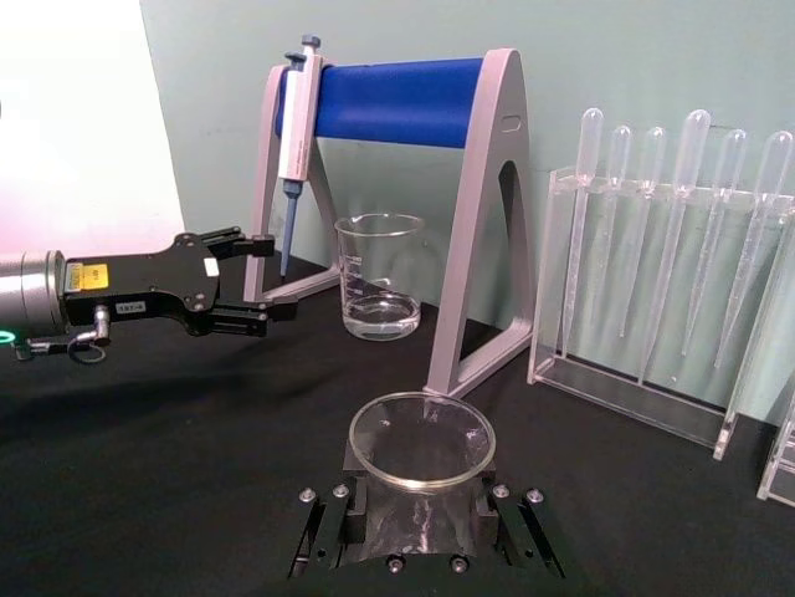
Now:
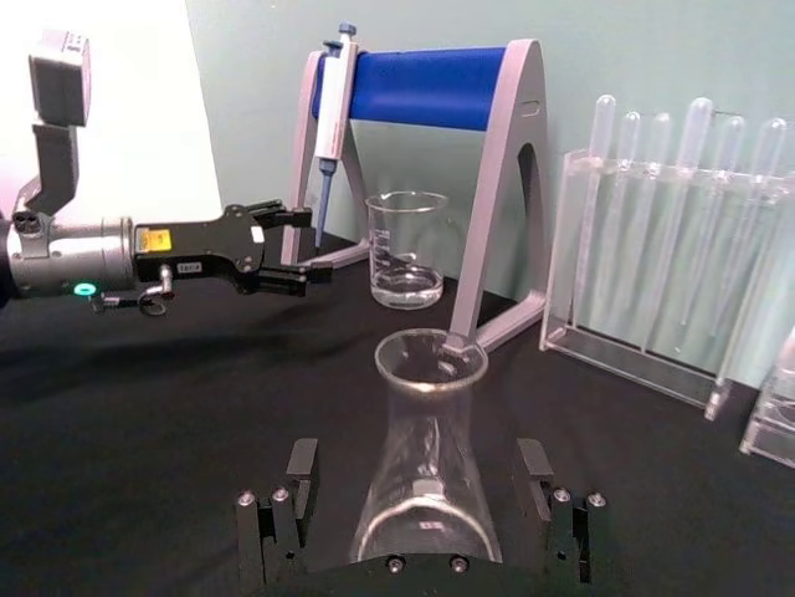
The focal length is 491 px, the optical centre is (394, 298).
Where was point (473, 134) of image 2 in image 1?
[451, 152]
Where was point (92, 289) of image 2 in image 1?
[11, 336]
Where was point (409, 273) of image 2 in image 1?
[383, 300]
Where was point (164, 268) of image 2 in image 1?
[100, 309]
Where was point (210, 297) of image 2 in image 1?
[166, 332]
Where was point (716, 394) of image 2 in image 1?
[725, 432]
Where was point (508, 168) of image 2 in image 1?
[489, 188]
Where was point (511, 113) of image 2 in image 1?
[490, 129]
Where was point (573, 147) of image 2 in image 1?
[558, 164]
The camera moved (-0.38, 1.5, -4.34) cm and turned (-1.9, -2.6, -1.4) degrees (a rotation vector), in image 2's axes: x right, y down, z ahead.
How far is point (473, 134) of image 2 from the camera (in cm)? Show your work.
In image 1: (451, 152)
Lens distortion: small
Without the rotation = (451, 152) rotated by (1.9, 2.6, 1.4) degrees = (478, 135)
Shift in x = 478 − 473 = 5 px, too small to triangulate
Estimated depth ≈ 56.1 cm
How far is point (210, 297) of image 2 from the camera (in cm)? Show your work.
In image 1: (166, 332)
Lens distortion: small
Without the rotation = (166, 332) rotated by (1.9, 2.6, 1.4) degrees = (192, 310)
Shift in x = 192 − 210 = -18 px
Pixels from centre = 192 − 394 = -202 px
Depth = (focal length × move right − pixels from centre × move ahead) ÷ shift = (491 × (-0.38) − (-202) × (-4.34)) ÷ (-18) = (-186.58 − 876.68) ÷ (-18) = -1063.26 ÷ (-18) = 59.1 cm
